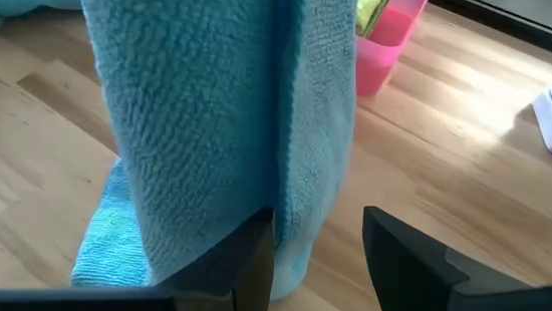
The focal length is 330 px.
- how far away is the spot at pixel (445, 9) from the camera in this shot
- 0.435 m.
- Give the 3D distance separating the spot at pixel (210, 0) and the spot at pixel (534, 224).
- 0.311 m.
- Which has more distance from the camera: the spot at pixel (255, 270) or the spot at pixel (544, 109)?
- The spot at pixel (544, 109).
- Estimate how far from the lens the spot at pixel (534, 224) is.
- 0.261 m.
